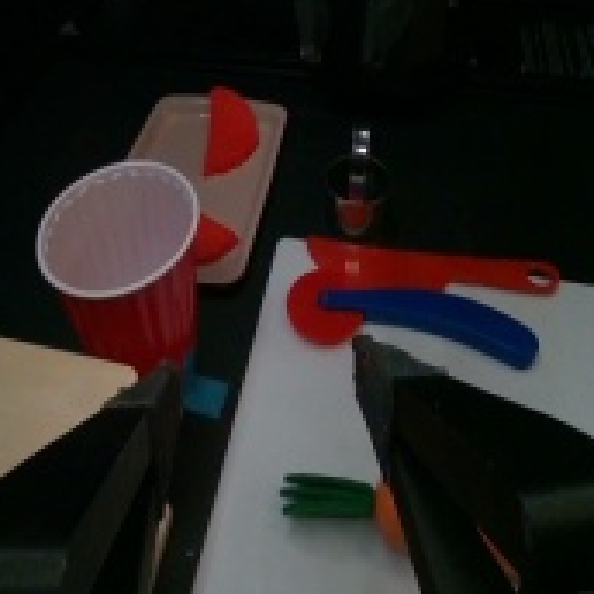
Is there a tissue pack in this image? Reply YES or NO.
NO
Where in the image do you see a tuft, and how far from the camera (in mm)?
[326, 488], 314mm
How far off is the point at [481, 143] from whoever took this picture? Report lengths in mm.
538mm
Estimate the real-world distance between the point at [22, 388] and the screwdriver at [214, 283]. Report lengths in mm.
I can't answer that: there isn't a screwdriver in the photo.
